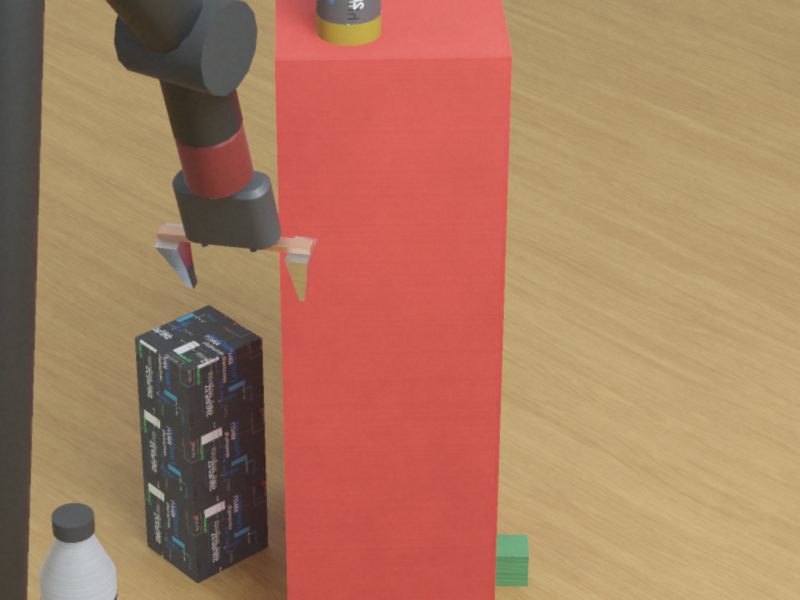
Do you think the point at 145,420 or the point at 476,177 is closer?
the point at 476,177

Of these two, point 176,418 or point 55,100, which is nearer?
point 176,418

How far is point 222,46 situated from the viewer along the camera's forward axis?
145.8 cm

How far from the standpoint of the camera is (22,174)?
1.34m

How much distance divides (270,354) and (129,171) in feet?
1.26

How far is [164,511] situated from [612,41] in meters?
1.06

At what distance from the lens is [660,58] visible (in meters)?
2.75

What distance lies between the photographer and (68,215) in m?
2.43

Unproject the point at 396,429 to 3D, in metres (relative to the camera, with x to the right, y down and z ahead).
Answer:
(-0.002, 0.092, 1.740)

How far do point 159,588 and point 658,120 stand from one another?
935 millimetres

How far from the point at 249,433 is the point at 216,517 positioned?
7.3cm

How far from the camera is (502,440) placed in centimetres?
209.8

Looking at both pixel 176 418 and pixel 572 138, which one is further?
pixel 572 138

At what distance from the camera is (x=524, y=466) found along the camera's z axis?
206.5 centimetres

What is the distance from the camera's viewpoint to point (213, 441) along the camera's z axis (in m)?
1.87

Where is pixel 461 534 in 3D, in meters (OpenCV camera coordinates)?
(0.045, 0.172, 1.791)

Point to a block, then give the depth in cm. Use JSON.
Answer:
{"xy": [512, 560], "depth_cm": 191.2}

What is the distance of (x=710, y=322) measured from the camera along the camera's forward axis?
226.4 cm
